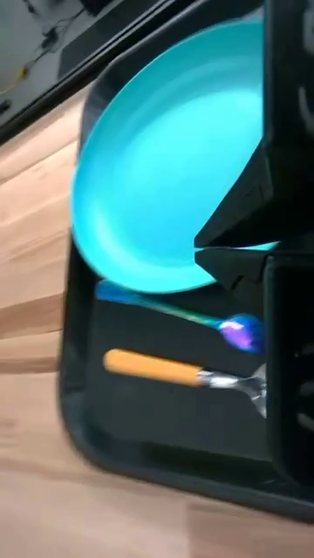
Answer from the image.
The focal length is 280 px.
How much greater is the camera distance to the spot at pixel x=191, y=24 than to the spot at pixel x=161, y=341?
~65 millimetres.
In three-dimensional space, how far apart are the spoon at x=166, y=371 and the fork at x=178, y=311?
~50 millimetres.
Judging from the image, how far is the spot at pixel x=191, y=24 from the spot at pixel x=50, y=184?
~261 millimetres.
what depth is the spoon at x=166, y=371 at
~229 millimetres.
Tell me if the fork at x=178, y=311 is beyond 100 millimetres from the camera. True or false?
True.
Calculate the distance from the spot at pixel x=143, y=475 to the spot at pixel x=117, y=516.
~61 millimetres.
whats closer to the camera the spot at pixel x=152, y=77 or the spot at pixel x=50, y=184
The spot at pixel x=152, y=77.
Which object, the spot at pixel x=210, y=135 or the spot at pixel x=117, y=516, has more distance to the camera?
The spot at pixel x=210, y=135.
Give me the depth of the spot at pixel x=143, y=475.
~204 millimetres.
